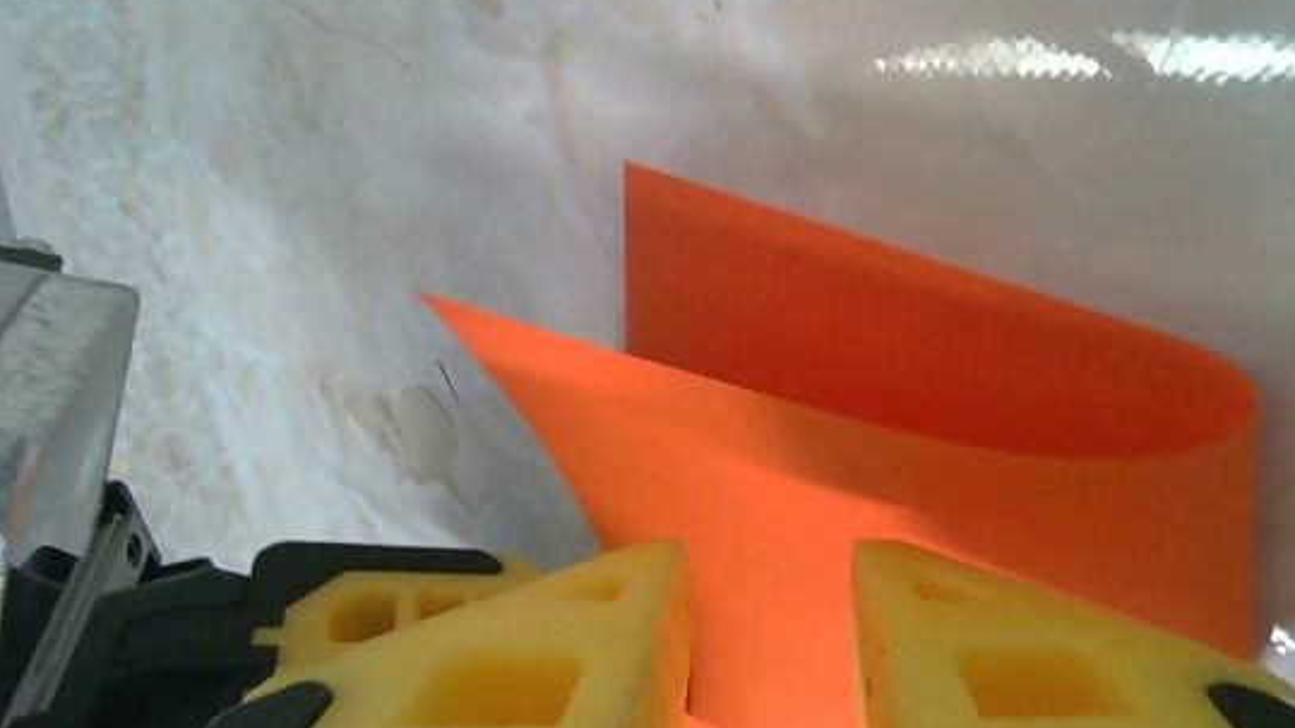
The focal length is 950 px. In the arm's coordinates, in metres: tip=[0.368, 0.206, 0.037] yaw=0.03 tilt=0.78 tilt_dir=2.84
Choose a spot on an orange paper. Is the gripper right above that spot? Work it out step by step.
Orange paper: at (959, 409)
Spot straight below the gripper: (932, 481)
Offset right in the image ≈ 0.003 m
Offset up in the image ≈ 0.010 m
Image right, in the arm's axes = (cos(yaw), sin(yaw)) = (cos(0.03), sin(0.03)) = (1.000, 0.030)
Image up, in the arm's axes = (-sin(yaw), cos(yaw)) = (-0.030, 1.000)
Move = offset right · image right + offset up · image up = 0.003 · (1.000, 0.030) + 0.010 · (-0.030, 1.000) = (0.003, 0.010) m
New position = tip + move = (0.368, 0.206) + (0.003, 0.010) = (0.371, 0.216) m
Length of the move = √(0.003² + 0.010²) = 0.010 m
Lined up (within 0.02 m)? 0.010 < 0.02, so yes
